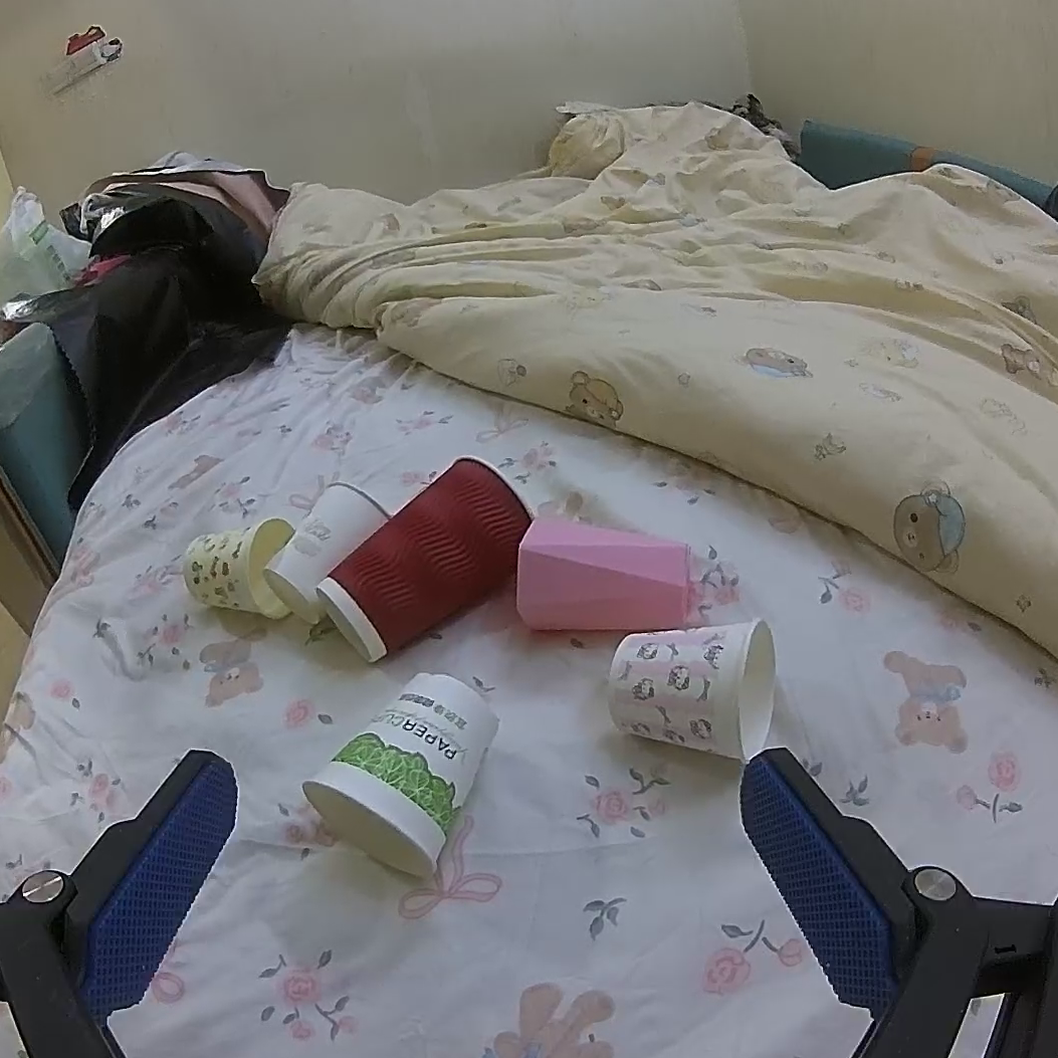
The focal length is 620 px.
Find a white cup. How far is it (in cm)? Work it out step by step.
Position in the image: (322, 550)
Opposite edges: (287, 603), (368, 495)
Span in pixels = sqrt((368 - 287)**2 + (603 - 495)**2) = 135 px
Physical span ~ 9.0 cm
Depth = focal length * physical span / span in pixels = 620 * 9.0 / 135 = 41.3 cm
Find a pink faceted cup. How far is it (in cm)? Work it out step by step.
Position in the image: (597, 580)
Opposite edges: (517, 574), (690, 577)
Span in pixels = sqrt((690 - 517)**2 + (577 - 574)**2) = 173 px
Physical span ~ 9.8 cm
Depth = focal length * physical span / span in pixels = 620 * 9.8 / 173 = 35.1 cm
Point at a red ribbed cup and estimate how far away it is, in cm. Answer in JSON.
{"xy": [427, 556], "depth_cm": 36.7}
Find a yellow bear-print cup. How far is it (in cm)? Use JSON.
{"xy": [231, 571], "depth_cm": 39.3}
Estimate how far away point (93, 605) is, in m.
0.446
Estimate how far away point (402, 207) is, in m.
1.090
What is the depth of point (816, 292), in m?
0.532
